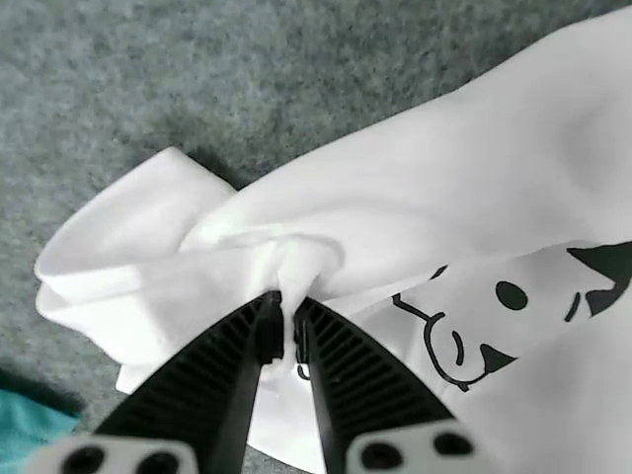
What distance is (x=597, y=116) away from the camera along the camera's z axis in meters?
0.109

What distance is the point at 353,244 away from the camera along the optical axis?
4.89 inches

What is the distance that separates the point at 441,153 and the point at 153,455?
9.2cm

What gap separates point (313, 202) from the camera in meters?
0.121

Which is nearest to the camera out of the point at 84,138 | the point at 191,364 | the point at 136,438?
the point at 136,438

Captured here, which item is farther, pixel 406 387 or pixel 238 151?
pixel 238 151

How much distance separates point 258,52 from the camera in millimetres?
115

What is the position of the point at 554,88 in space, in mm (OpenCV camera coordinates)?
(60, -34, 108)

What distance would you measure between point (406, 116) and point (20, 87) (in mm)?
101

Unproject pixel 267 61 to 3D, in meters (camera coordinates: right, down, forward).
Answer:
(-0.009, -0.044, 0.116)

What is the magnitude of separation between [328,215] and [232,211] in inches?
1.02

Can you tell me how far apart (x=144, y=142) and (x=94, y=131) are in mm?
14

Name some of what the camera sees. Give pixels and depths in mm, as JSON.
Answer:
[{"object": "white shirt", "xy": [444, 197], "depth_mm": 118}, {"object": "teal shirt", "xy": [30, 425], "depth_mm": 170}]

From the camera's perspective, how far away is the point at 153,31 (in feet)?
0.367

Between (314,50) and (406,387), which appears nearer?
(406,387)

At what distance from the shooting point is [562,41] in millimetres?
105

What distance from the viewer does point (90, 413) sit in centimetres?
18.8

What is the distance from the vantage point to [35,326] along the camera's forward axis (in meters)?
0.161
